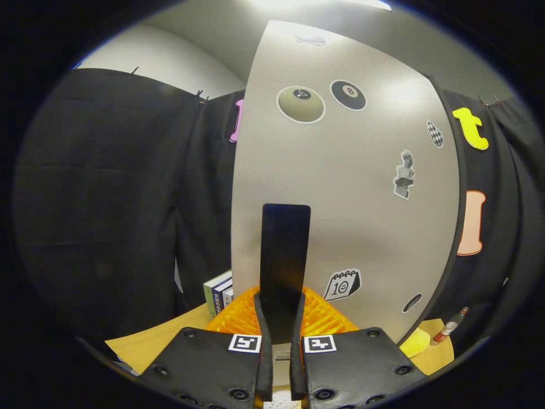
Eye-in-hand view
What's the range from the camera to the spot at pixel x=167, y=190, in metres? 0.895 m, roughly.
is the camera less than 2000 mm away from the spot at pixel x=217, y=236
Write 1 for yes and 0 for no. 1
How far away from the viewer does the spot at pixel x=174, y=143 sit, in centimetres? 89.3 cm from the camera.
